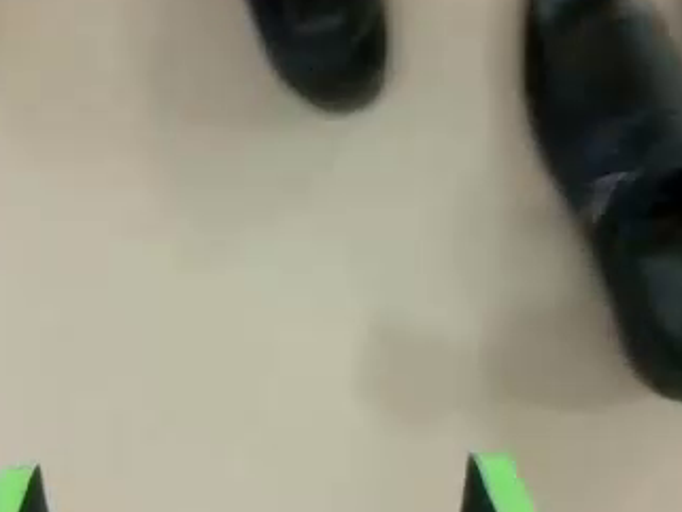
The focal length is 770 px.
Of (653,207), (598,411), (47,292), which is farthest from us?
(47,292)

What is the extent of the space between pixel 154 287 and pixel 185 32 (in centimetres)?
16.6

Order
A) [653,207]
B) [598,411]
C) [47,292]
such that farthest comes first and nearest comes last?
[47,292] > [598,411] > [653,207]

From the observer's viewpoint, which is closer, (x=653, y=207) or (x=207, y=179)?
(x=653, y=207)

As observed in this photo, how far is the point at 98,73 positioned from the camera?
0.483 meters

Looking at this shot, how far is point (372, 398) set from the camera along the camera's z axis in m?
0.451

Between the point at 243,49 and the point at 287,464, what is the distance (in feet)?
0.850

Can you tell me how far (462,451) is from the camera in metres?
0.444

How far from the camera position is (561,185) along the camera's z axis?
430 mm

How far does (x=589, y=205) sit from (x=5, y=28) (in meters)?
0.403

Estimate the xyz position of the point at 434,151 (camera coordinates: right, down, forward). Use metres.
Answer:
(0.057, -0.062, 0.457)

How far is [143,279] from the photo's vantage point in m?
0.470

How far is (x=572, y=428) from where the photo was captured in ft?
1.437

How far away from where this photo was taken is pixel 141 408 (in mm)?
464

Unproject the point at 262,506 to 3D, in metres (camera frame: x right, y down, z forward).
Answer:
(-0.046, 0.153, 0.453)

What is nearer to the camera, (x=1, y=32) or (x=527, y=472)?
(x=527, y=472)

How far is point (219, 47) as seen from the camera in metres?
0.476

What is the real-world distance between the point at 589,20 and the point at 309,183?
193mm

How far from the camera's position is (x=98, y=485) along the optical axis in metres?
0.464

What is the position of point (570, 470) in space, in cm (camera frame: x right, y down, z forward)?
(13.9, 12.7, 43.7)

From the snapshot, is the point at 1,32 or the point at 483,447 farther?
the point at 1,32

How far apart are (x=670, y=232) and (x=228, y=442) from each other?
0.921ft

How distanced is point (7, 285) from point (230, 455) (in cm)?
18.7
